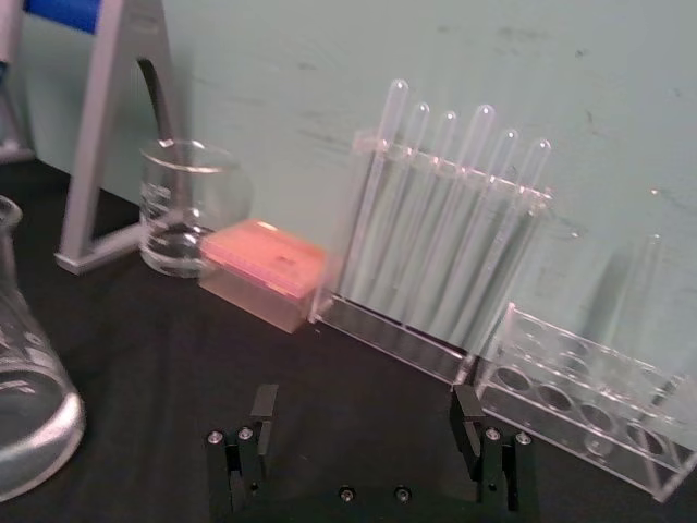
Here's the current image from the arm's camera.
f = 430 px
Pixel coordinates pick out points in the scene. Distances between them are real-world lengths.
The point at (230, 257) lies at a distance from the point at (269, 224) of about 9.4 centimetres.
Looking through the camera, the point at (659, 205) is about 33.2 centimetres away.
Along the camera's viewing axis, the point at (269, 224) is 48.6 centimetres out.
Looking through the camera, the point at (230, 257) is about 40.3 centimetres away.
Subtracting the depth of the point at (145, 388) from that of the point at (327, 197) gives 14.0 centimetres.
A string stretched from the point at (327, 197) to the point at (132, 411) would measure 26.3 centimetres.
